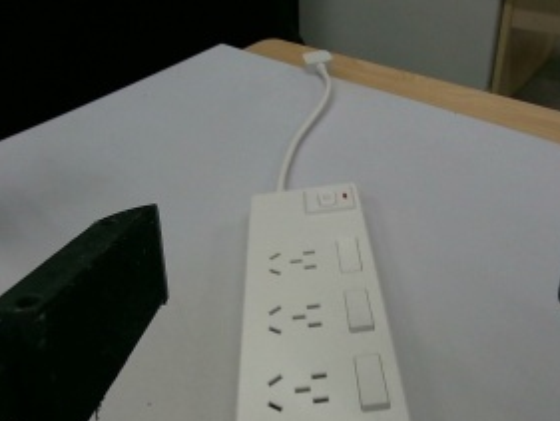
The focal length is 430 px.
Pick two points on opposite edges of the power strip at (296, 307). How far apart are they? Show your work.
True size ≈ 8.4 cm
Endpoints: (244, 307), (383, 307)
Size in the image = 383 − 244 = 139 px
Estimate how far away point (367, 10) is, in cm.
166.4
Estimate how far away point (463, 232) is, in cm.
32.7
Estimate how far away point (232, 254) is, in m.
0.333
